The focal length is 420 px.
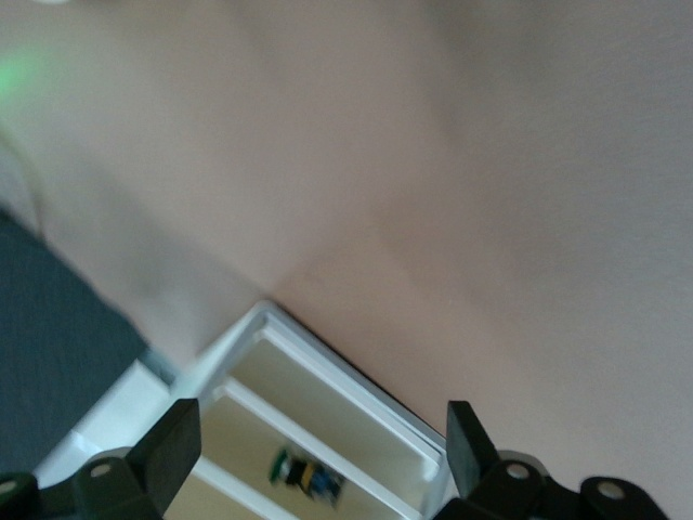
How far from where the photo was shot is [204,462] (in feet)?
1.132

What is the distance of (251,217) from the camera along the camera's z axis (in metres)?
0.339

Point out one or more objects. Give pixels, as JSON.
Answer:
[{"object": "cabinet", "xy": [108, 417]}, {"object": "green-capped button", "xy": [305, 477]}]

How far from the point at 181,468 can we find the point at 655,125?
0.726 ft

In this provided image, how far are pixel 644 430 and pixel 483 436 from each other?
26.6 cm

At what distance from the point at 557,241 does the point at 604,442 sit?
215 millimetres

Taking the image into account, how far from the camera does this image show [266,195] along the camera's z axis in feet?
1.024

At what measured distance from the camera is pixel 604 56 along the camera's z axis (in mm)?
163

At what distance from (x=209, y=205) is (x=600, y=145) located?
11.21 inches

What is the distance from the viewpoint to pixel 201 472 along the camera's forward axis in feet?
1.124

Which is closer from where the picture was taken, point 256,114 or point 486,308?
point 256,114

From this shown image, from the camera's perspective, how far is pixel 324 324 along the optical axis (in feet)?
1.350

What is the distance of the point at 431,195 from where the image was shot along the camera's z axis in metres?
0.246

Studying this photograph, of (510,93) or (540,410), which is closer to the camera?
(510,93)

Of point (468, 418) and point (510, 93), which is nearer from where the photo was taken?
point (468, 418)

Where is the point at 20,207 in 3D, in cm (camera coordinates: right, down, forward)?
(-43.8, -7.6, 55.2)

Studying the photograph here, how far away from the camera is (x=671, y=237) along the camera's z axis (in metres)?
0.200

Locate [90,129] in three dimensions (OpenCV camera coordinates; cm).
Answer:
(-22.0, -11.5, 35.3)
